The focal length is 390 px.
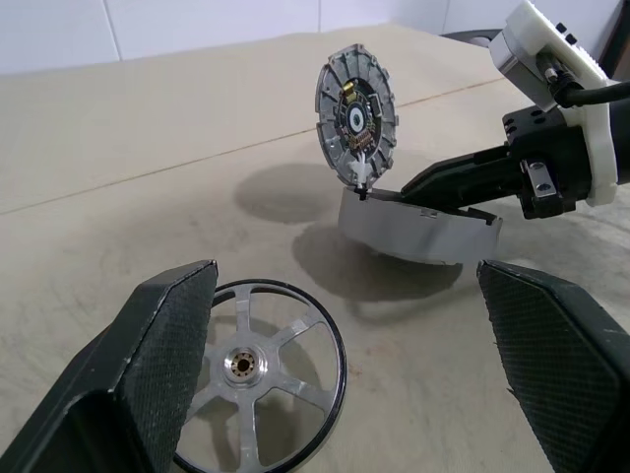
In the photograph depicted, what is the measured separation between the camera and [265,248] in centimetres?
25.6

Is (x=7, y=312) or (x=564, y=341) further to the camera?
(x=7, y=312)

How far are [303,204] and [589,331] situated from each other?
243mm

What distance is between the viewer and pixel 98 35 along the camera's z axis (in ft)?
2.00

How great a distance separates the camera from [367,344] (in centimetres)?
19.9

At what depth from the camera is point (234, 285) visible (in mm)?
162

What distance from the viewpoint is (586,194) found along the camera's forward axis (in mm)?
201

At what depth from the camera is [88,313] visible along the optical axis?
0.692 feet

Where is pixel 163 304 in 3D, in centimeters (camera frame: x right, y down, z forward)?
(-2.8, 1.2, 7.1)

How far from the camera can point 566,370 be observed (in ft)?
0.22

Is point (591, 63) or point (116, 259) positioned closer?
point (591, 63)

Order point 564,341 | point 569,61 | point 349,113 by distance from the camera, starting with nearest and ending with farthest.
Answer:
1. point 564,341
2. point 569,61
3. point 349,113

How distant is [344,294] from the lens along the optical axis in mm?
224

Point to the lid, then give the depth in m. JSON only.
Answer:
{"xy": [356, 113], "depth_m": 0.219}

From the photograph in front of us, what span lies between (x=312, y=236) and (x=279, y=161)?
11.0 centimetres

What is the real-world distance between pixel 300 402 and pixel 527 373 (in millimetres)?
111

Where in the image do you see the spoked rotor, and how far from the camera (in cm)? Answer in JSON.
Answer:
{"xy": [258, 379], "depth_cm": 15.7}

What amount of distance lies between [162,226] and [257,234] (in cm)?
6.9

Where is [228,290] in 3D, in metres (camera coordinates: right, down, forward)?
(-0.036, 0.021, 0.158)
